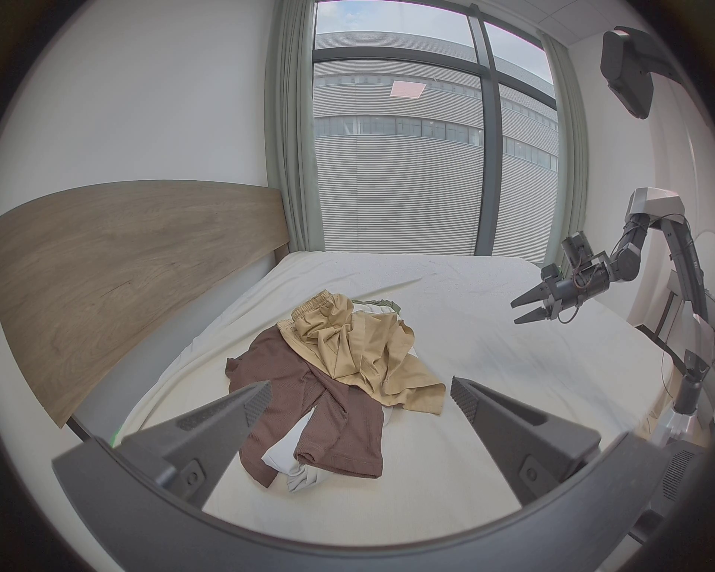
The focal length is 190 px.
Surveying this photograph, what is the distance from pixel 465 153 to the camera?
1235mm

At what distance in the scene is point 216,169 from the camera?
2.188ft

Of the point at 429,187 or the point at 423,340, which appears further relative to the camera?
the point at 429,187

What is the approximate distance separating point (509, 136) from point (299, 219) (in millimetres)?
1826

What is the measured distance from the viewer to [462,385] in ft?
0.275

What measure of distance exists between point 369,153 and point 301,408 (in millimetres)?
1575

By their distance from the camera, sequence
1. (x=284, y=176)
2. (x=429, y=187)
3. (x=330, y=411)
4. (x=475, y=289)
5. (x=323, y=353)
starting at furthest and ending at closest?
(x=429, y=187) → (x=284, y=176) → (x=475, y=289) → (x=323, y=353) → (x=330, y=411)

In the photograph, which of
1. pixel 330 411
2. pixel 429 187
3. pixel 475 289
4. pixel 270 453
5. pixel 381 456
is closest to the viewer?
pixel 270 453

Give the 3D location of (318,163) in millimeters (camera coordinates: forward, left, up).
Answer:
(1303, 290, 934)

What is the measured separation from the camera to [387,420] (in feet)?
1.005

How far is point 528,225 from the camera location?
1.324 m

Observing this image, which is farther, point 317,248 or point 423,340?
point 317,248

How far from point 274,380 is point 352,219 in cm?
134.3

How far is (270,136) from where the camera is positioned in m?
1.057

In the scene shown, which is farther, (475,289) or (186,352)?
(475,289)

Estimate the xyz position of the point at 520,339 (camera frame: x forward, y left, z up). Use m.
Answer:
(0.474, -0.506, -0.167)

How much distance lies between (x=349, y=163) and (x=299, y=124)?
0.460 metres

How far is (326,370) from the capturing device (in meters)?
0.372

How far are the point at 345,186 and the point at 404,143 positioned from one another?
572mm

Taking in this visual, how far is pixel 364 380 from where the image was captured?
1.131ft

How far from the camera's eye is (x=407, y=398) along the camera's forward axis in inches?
13.45

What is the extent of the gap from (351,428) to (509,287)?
3.234 feet

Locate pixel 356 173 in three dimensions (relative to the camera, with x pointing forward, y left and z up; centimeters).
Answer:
(134.1, 0.4, 85.4)
